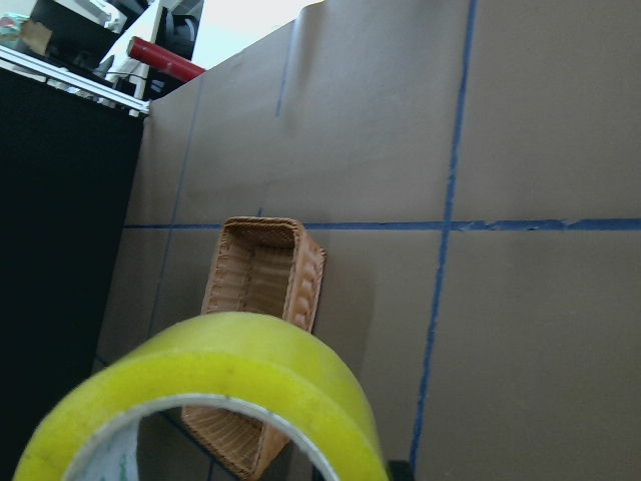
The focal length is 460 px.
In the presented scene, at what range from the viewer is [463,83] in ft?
1.765

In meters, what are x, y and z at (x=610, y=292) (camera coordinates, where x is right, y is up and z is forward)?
(0.235, -0.043, 0.376)

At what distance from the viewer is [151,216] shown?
1274 millimetres

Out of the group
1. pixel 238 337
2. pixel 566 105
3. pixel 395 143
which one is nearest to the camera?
pixel 238 337

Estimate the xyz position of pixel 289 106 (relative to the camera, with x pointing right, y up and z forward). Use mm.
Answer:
(-57, 236, 827)

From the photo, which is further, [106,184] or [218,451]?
[106,184]

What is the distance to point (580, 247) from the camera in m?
0.401

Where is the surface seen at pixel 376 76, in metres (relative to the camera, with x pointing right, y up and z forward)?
(0.077, 0.232, 0.661)

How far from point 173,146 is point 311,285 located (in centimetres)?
79.8

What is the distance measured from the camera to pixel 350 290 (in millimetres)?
610

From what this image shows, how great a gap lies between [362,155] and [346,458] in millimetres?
566

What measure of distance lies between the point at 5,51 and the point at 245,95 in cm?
77.8

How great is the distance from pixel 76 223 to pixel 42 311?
0.272m

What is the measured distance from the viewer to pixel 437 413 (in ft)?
1.552

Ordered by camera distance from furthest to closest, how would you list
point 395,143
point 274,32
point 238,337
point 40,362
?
point 40,362
point 274,32
point 395,143
point 238,337

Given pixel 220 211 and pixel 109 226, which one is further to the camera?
pixel 109 226

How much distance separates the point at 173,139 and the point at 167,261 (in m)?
0.360

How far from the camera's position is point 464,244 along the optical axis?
0.491 meters

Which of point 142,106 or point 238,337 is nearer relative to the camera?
point 238,337

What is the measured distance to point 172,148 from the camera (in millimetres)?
1260

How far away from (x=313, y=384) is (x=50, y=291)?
148.7cm

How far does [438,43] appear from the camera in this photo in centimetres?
58.1

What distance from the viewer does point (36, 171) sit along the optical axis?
4.380 feet
